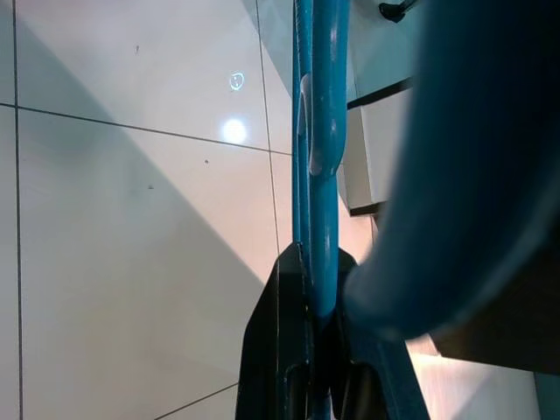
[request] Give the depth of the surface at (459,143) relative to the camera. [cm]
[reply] 6.2
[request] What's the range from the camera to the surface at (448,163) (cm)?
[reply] 6.4
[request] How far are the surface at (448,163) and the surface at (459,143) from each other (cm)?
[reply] 0.4
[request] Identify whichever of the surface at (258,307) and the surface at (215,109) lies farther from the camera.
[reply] surface at (215,109)
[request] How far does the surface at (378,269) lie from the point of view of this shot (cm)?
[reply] 7.4
